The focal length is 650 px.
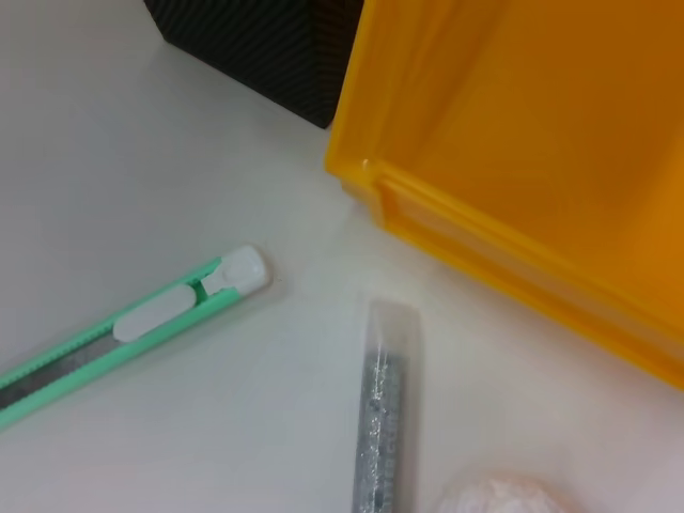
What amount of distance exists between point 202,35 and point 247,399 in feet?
0.40

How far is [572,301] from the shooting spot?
0.19m

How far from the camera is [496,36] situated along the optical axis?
9.51 inches

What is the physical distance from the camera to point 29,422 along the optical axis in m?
0.22

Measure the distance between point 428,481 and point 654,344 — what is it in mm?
82

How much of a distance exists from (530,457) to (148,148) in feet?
0.56

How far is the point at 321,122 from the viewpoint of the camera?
23.0 cm

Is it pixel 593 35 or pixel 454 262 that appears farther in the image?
pixel 593 35

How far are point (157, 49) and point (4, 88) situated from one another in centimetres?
5.8

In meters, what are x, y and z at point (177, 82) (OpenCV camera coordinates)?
(-0.063, -0.065, 0.241)

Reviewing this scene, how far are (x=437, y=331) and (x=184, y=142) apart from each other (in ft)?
0.37

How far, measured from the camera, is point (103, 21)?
247 millimetres

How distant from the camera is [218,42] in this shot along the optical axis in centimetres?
21.7

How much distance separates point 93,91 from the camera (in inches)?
9.47

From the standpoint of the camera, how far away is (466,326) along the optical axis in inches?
8.68

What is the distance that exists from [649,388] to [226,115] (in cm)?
17.4

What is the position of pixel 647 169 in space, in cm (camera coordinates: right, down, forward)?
(10.5, -3.1, 23.0)

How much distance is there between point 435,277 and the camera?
22.4 centimetres

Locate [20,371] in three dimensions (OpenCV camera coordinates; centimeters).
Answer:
(-10.9, 3.8, 21.7)
